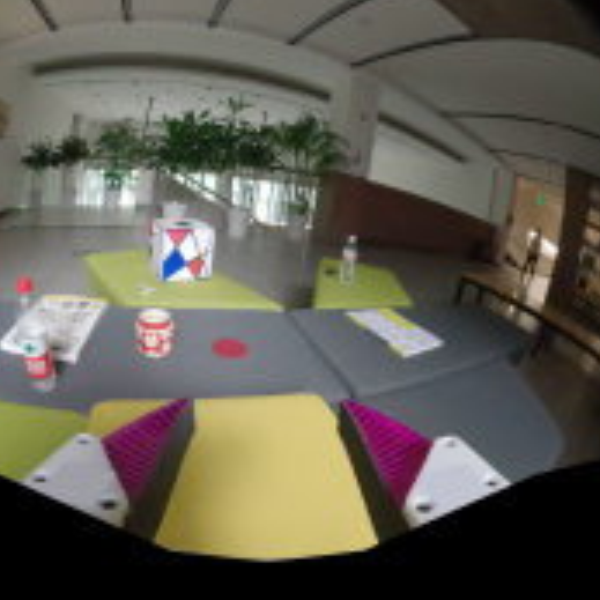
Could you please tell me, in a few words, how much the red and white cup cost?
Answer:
Sorry, the photo can't show that.
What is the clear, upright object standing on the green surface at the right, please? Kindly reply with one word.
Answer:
Bottle
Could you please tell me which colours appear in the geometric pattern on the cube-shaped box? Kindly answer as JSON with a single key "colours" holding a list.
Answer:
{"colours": ["white", "red", "blue"]}
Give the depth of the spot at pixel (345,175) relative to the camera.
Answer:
4.57 metres
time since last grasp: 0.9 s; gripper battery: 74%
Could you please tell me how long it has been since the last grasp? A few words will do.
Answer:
0.9 s
